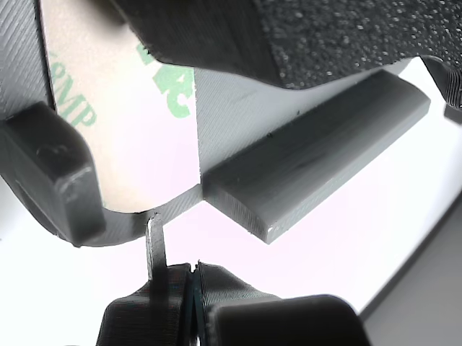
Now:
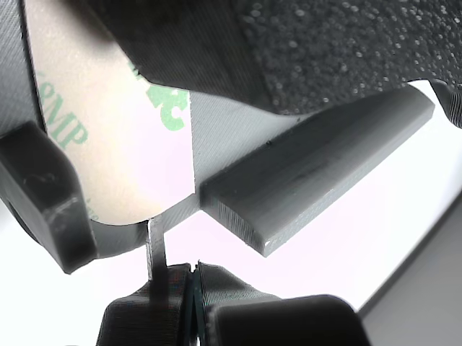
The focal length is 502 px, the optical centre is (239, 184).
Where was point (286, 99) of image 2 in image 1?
[292, 72]
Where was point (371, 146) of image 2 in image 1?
[369, 138]
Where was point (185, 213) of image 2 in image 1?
[187, 203]
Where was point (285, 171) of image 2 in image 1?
[286, 161]
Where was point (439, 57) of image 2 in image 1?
[434, 32]
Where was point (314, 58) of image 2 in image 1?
[318, 30]
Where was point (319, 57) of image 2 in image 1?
[323, 28]
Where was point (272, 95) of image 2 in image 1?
[279, 67]
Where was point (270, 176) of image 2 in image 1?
[272, 166]
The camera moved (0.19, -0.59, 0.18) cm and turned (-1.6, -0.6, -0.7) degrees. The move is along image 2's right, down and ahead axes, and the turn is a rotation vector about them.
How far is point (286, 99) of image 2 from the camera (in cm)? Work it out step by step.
Same point in image 1: (292, 72)
Lens distortion: small
Without the rotation = (292, 72) rotated by (1.6, 0.6, 0.7) degrees = (299, 58)
Disparity in y = 58 - 99 = -41 px
Pixels from centre = 58 - 184 = -126 px
Depth = (focal length * move down - pixels from centre * move ahead) / disparity = (502 * (-0.59) - (-126) * 0.18) / (-41) = (-296.18 - (-22.68)) / (-41) = -273.5 / (-41) = 6.7 cm
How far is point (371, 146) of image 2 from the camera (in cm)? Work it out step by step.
Same point in image 1: (369, 138)
Lens distortion: too large to triangulate
Depth by eye ~ 13.5 cm
